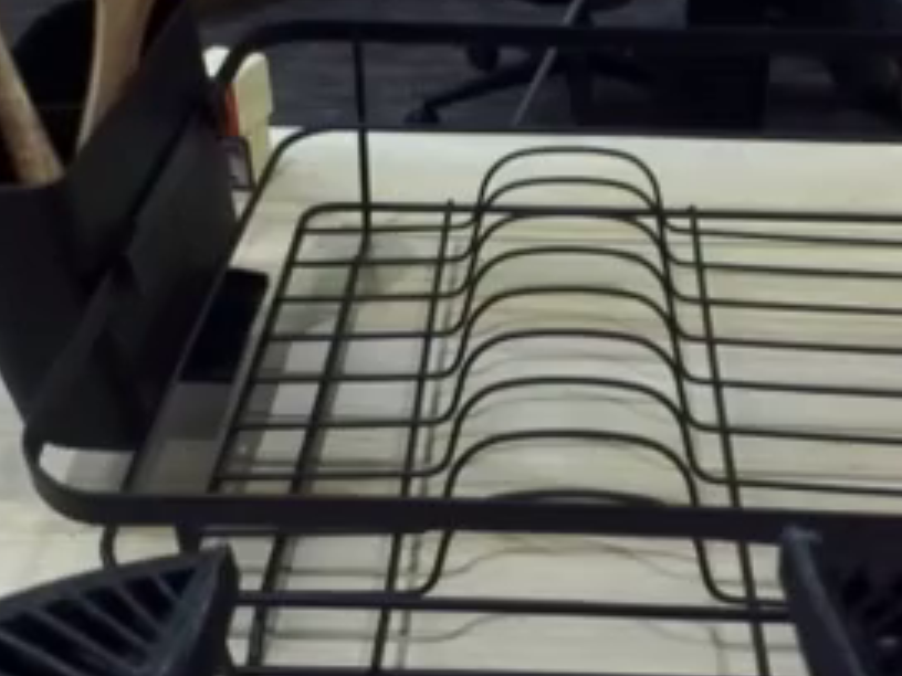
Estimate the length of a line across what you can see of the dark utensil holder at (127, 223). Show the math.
True size ≈ 13.1 cm
Opposite edges: (20, 36), (179, 372)
Apparent size = √((179 - 20)² + (372 - 36)²) = 372 px
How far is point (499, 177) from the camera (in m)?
0.602
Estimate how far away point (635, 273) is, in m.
0.535
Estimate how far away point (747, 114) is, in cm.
227.9
